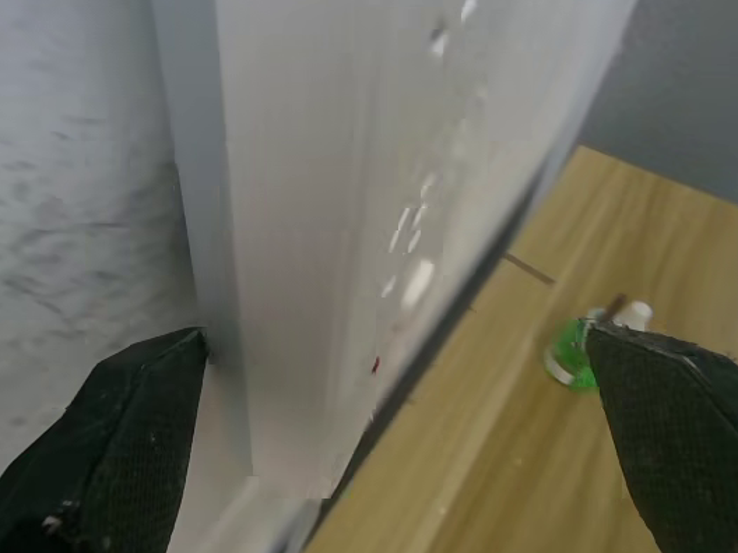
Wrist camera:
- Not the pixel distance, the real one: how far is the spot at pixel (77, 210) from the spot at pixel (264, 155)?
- 0.030 m
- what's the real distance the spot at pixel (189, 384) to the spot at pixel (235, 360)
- 0.017 m
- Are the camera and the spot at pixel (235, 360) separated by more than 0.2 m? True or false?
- false
